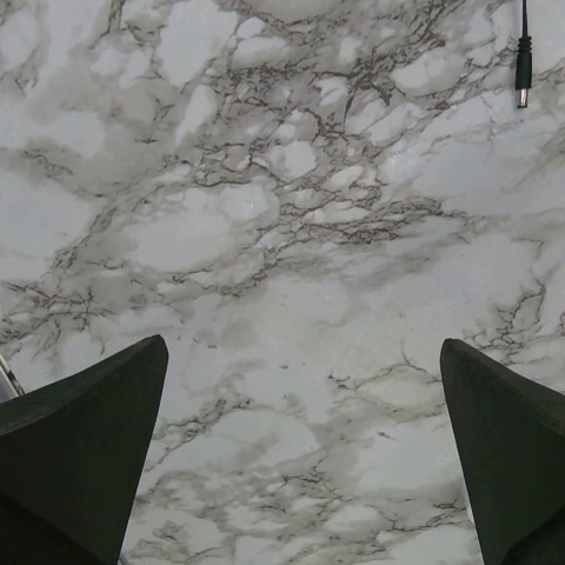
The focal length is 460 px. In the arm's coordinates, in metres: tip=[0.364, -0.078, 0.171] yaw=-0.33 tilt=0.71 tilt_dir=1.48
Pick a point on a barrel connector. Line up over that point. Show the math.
Barrel connector: pixel (523, 78)
Where the gripper would land: (361, 274)
Error right in the image ~ 0.089 m
Error up in the image ~ 0.112 m
Image right, in the arm's axes = (cos(yaw), sin(yaw)) = (cos(-0.33), sin(-0.33)) = (0.946, -0.324)
Image up, in the arm's axes = (-sin(yaw), cos(yaw)) = (0.324, 0.946)
Move = error right * image right + error up * image up = 0.089 * (0.946, -0.324) + 0.112 * (0.324, 0.946) = (0.120, 0.077) m
Target = tip + move = (0.364, -0.078) + (0.120, 0.077) = (0.484, -0.001) m
Distance to move = sqrt(0.120**2 + 0.077**2) = 0.143 m
Already lined up (within 0.02 m)? 0.143 >= 0.02, so no
